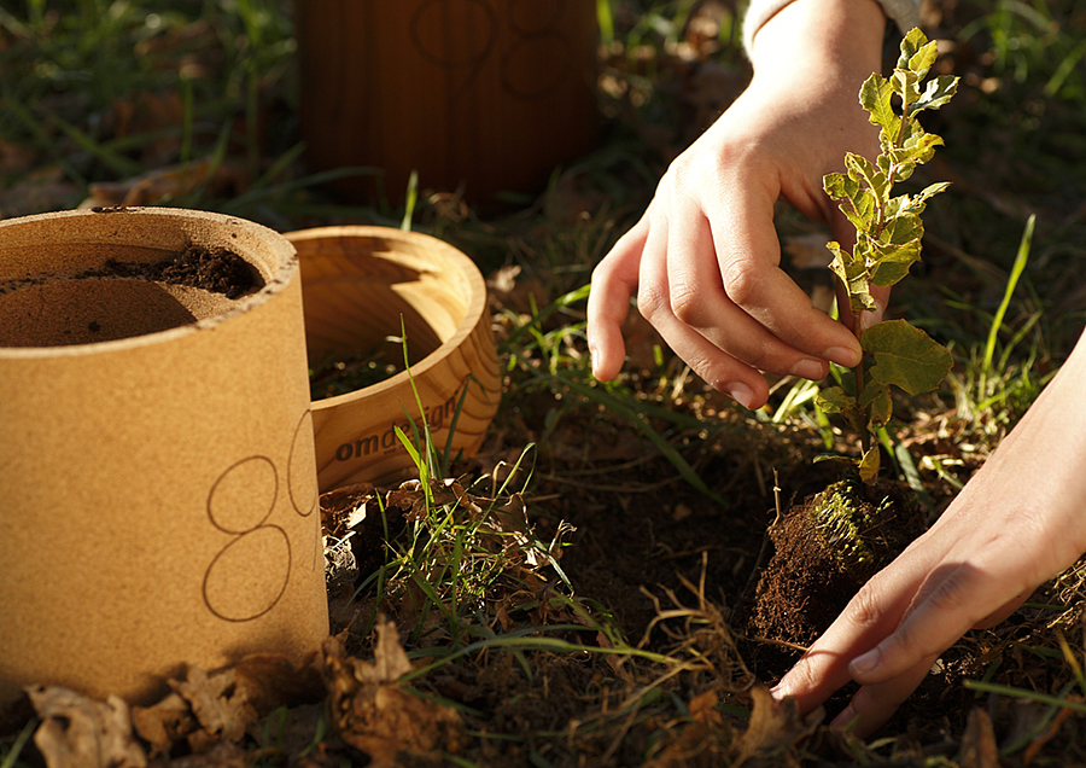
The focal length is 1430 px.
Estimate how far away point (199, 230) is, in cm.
51.5
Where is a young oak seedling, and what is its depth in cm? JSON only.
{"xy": [886, 246], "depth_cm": 51.9}
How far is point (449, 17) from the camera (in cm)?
86.1
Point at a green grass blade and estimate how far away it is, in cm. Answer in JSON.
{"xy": [1006, 300], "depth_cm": 68.0}
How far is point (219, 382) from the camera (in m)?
0.453
